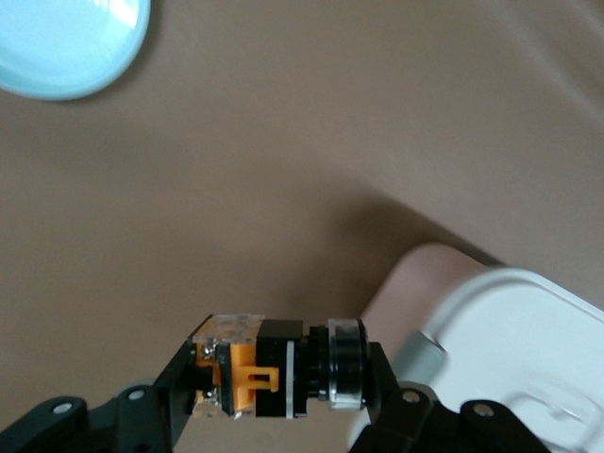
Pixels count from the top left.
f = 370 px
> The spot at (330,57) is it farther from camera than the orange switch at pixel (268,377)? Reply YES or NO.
YES
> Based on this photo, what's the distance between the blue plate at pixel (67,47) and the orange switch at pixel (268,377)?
Straight line: 0.343 metres.
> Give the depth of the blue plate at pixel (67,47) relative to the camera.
Close to 0.316 metres.
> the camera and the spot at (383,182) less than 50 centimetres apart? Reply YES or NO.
YES
